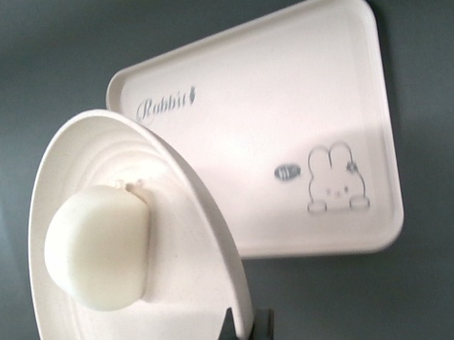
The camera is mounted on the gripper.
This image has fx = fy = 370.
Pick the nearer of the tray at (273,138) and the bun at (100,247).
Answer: the bun
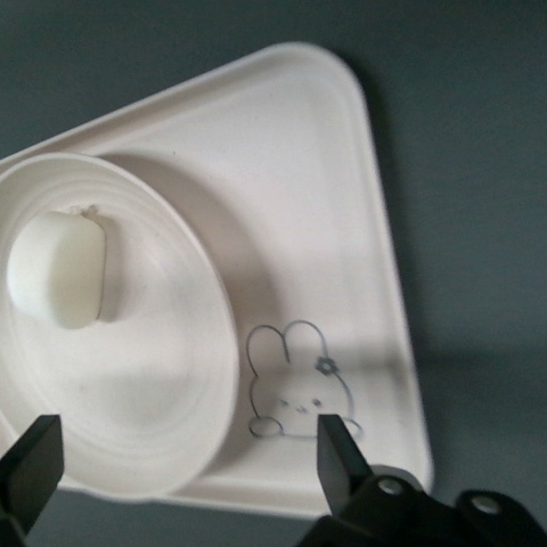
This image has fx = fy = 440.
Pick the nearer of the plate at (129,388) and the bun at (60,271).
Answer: the bun
